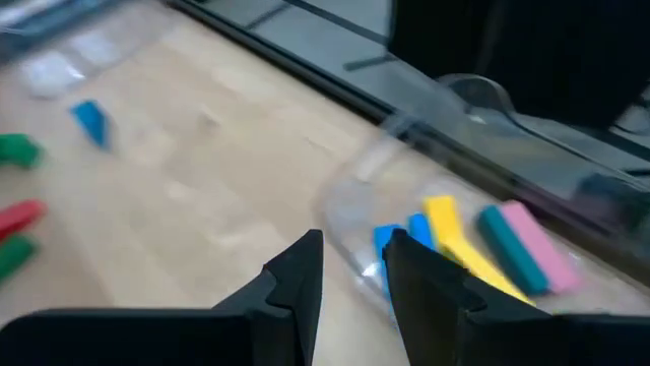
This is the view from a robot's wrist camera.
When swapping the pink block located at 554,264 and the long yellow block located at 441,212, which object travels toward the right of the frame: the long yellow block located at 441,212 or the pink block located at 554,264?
the long yellow block

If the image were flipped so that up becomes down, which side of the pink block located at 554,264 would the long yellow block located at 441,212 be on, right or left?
left

